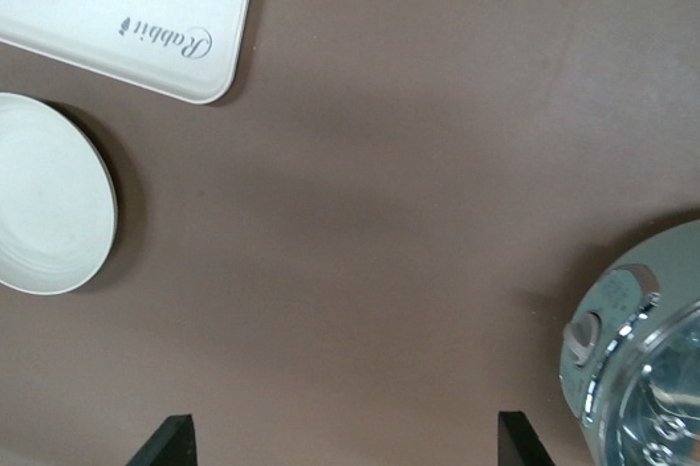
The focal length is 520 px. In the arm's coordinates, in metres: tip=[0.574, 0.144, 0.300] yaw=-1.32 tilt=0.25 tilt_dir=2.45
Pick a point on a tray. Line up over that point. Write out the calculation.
Tray: pixel (134, 0)
Spot straight below the gripper: (433, 215)
Offset right in the image: about -0.260 m
Offset up in the image: about 0.185 m
Image right, in the arm's axes = (cos(yaw), sin(yaw)) = (cos(-1.32), sin(-1.32)) = (0.248, -0.969)
Image up, in the arm's axes = (-sin(yaw), cos(yaw)) = (0.969, 0.248)
Move = offset right * image right + offset up * image up = -0.260 * (0.248, -0.969) + 0.185 * (0.969, 0.248) = (0.115, 0.298) m
Target = tip + move = (0.574, 0.144) + (0.115, 0.298) = (0.689, 0.442) m
Distance to move = sqrt(0.115^2 + 0.298^2) = 0.319 m
Already lined up (within 0.02 m)? 0.319 >= 0.02, so no
